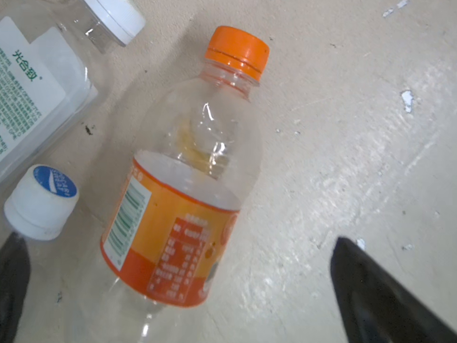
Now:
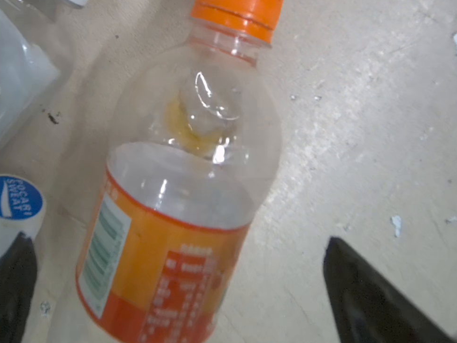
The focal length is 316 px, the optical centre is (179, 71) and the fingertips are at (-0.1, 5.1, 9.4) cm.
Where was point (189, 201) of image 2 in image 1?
[193, 186]
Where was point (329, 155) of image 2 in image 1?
[305, 180]
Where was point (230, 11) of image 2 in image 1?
[232, 55]
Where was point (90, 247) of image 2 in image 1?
[115, 219]
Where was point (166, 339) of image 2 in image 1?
[168, 291]
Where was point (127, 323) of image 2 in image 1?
[140, 273]
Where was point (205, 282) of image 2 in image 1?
[200, 248]
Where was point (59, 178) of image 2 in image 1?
[88, 179]
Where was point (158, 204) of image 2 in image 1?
[171, 183]
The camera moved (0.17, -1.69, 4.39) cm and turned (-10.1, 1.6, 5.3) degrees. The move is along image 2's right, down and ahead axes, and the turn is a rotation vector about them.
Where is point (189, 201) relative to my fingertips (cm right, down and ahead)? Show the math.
In image 1: (193, 186)
Lens distortion: small
With the camera's turn undone = (193, 186) rotated by (10.1, -1.6, -5.3) degrees = (191, 125)
Shift in y = 125 - 201 = -76 px
Pixels from centre = 125 - 71 = 54 px
Depth = (focal length · move down - pixels from centre · move ahead) / shift = (316 · (-1.69) - 54 · 4.39) / (-76) = (-534.04 - 237.06) / (-76) = -771.1 / (-76) = 10.1 cm
Right of the camera ≈ 0.3 cm
Down from the camera ≈ 3.9 cm
Offset = (right, down, depth) - fingertips = (0.3, 3.9, 10.1) - (-0.1, 5.1, 9.4) = (0.4, -1.2, 0.7) cm
Would the fingertips close on that exact spot? maybe
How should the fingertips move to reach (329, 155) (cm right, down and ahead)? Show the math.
In image 1: (305, 180)
Lens distortion: small
With the camera's turn undone = (305, 180) rotated by (10.1, -1.6, -5.3) degrees = (297, 109)
Shift in y = 109 - 155 = -46 px
Pixels from centre = 109 - 71 = 38 px
Depth = (focal length · move down - pixels from centre · move ahead) / shift = (316 · (-1.69) - 38 · 4.39) / (-46) = (-534.04 - 166.82) / (-46) = -700.86 / (-46) = 15.2 cm
Right of the camera ≈ 7.2 cm
Down from the camera ≈ 3.8 cm
Offset = (right, down, depth) - fingertips = (7.2, 3.8, 15.2) - (-0.1, 5.1, 9.4) = (7.3, -1.3, 5.8) cm
Would the fingertips close on that exact spot? no
